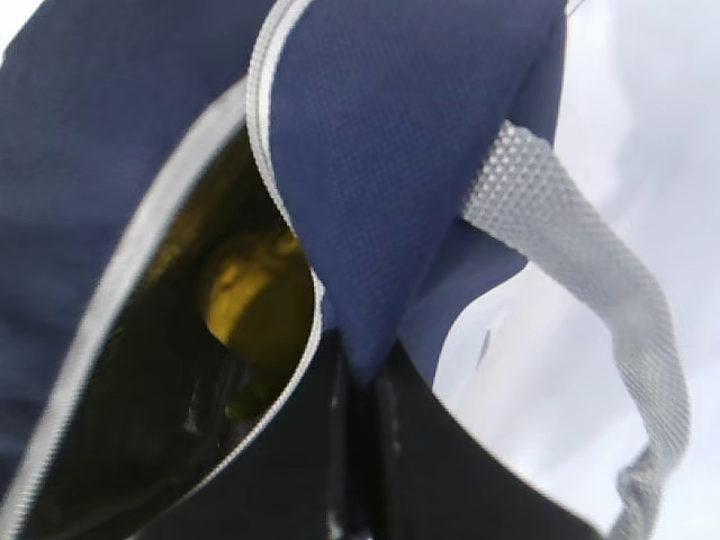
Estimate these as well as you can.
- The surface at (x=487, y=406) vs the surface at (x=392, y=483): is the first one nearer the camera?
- nope
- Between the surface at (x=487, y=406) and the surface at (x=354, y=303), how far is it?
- 24.5 cm
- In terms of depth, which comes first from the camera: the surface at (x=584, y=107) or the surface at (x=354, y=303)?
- the surface at (x=354, y=303)
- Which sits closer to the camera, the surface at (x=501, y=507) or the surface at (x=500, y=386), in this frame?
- the surface at (x=501, y=507)
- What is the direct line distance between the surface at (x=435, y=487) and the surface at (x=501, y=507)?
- 0.8 cm
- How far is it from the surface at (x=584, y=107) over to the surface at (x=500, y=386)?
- 16.7 cm
